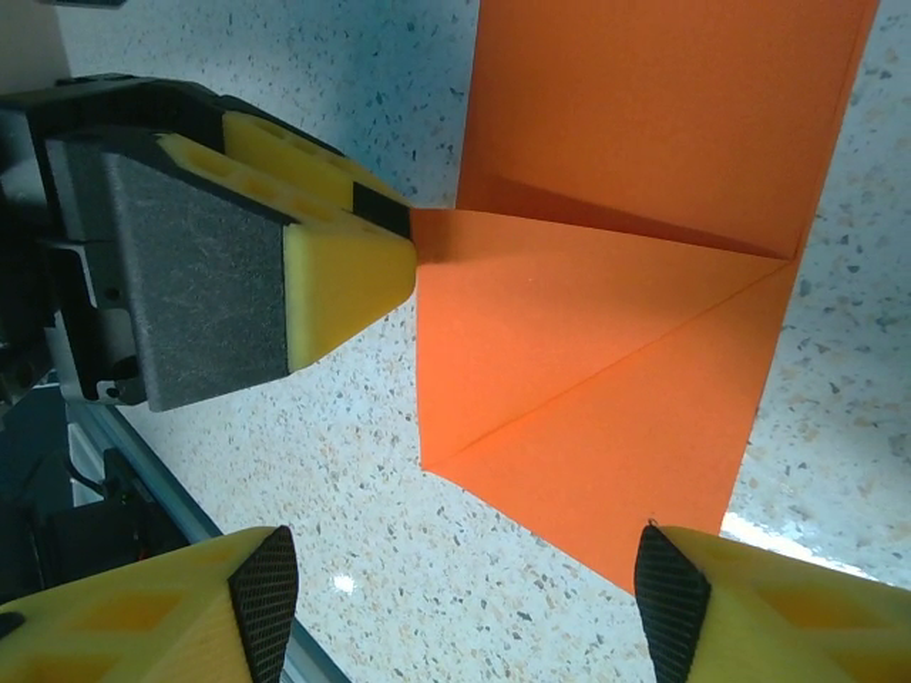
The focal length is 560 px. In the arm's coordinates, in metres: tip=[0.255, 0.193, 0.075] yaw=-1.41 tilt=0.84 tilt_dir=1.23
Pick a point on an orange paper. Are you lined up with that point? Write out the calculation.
Orange paper: at (605, 278)
Spot straight below the gripper: (652, 462)
Offset right in the image: about -0.013 m
Offset up in the image: about 0.047 m
Image right, in the arm's axes = (cos(yaw), sin(yaw)) = (cos(-1.41), sin(-1.41)) = (0.160, -0.987)
Image up, in the arm's axes = (-sin(yaw), cos(yaw)) = (0.987, 0.160)
Move = offset right * image right + offset up * image up = -0.013 * (0.160, -0.987) + 0.047 * (0.987, 0.160) = (0.044, 0.020) m
Goal = tip + move = (0.255, 0.193) + (0.044, 0.020) = (0.299, 0.213) m
Distance to move = sqrt(0.044^2 + 0.020^2) = 0.048 m
Lined up (within 0.02 m)? 0.048 >= 0.02, so no
